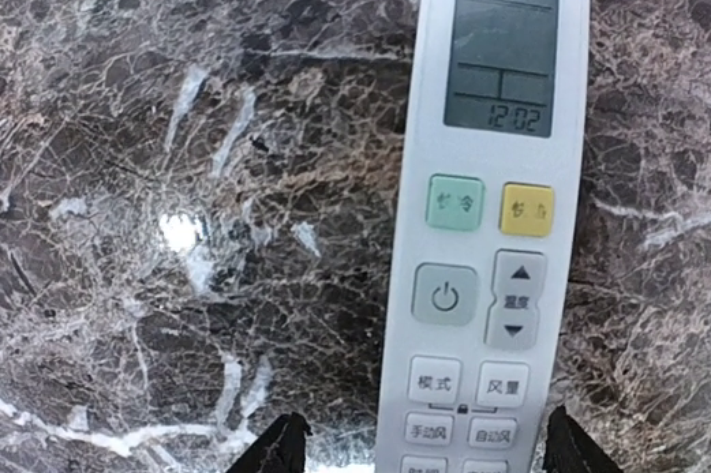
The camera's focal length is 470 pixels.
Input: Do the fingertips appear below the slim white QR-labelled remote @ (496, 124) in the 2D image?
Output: yes
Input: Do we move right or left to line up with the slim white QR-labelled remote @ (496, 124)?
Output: right
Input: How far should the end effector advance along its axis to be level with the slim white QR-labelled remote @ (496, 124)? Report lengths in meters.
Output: 0.024
